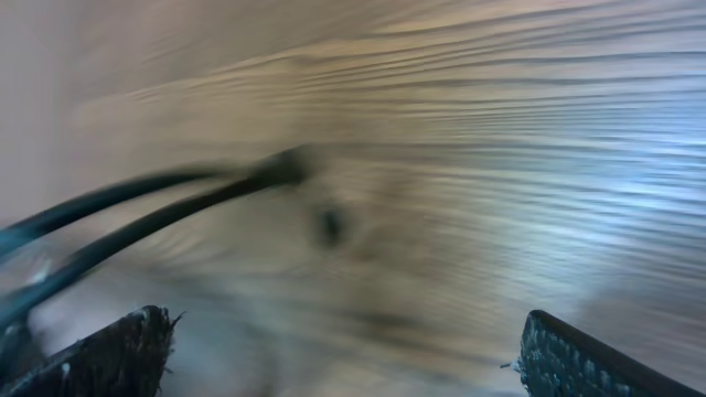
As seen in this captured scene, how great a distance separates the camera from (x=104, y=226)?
48.1 centimetres

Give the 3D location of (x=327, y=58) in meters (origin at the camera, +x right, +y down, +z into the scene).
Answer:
(-0.016, -0.095, 0.246)

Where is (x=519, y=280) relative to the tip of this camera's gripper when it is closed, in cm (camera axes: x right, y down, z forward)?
(7.4, 0.2, 6.1)

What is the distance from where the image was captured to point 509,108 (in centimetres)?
16.6

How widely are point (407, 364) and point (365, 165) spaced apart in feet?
0.36

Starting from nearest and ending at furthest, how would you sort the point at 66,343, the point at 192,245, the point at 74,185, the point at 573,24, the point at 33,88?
the point at 573,24 → the point at 192,245 → the point at 66,343 → the point at 74,185 → the point at 33,88

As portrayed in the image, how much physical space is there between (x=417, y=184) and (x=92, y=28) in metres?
0.72

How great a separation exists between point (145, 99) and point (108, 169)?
127 millimetres

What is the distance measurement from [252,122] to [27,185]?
674mm

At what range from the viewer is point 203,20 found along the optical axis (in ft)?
1.20

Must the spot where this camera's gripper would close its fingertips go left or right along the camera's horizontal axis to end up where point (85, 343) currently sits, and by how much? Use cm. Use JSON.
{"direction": "left", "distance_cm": 5.2}

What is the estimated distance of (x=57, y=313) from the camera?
571 mm

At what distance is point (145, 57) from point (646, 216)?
0.53m

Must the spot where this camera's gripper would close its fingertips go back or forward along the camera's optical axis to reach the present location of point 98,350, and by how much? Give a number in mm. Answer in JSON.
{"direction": "back", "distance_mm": 26}

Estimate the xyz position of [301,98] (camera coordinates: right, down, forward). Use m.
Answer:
(-0.035, -0.070, 0.257)

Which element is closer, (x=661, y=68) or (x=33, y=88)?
(x=661, y=68)

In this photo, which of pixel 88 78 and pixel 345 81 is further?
pixel 88 78

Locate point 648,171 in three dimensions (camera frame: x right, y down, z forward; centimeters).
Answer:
(11.1, -0.9, 13.2)

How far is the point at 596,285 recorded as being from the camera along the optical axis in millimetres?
138

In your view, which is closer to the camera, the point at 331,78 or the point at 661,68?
the point at 661,68

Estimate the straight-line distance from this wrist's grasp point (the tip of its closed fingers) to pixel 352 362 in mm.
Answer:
126

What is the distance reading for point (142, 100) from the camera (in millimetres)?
444

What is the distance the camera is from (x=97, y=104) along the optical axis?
1.835 feet

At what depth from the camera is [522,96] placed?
0.16m

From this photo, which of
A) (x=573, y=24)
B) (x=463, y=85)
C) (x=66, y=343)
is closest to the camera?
(x=573, y=24)

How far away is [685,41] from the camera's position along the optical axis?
13.0cm

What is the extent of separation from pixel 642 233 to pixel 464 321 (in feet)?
0.26
